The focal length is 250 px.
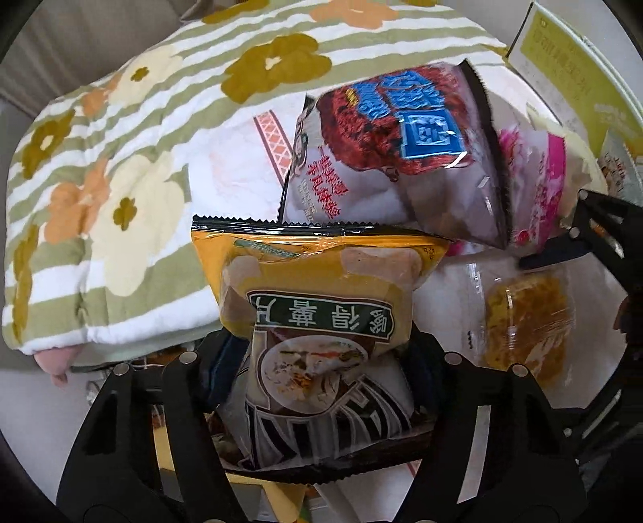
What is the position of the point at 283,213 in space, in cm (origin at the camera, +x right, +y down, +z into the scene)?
(-2.2, -2.0, 14.0)

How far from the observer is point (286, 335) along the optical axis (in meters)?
0.069

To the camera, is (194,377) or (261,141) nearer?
(194,377)

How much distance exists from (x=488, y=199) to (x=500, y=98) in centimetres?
12.7

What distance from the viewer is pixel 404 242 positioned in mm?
85

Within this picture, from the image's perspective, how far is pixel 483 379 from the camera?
0.200 ft

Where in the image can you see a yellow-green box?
(575, 85)

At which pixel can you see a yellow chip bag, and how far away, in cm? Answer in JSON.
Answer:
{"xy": [318, 294], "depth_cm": 7.4}

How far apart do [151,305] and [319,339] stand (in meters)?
0.379

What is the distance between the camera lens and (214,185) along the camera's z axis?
0.158 metres

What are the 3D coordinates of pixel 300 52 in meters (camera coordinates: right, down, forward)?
(-0.052, -0.472, 0.462)

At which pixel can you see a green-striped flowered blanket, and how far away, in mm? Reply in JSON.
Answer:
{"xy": [121, 161], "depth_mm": 396}

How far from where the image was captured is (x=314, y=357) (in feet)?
0.223

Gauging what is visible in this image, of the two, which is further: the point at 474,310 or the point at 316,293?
the point at 474,310

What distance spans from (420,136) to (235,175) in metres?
0.124

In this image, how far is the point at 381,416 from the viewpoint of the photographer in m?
0.063

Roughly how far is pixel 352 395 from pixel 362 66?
59.7cm

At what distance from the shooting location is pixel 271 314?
0.072 metres

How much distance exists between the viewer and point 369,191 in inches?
3.81

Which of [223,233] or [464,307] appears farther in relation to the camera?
[464,307]
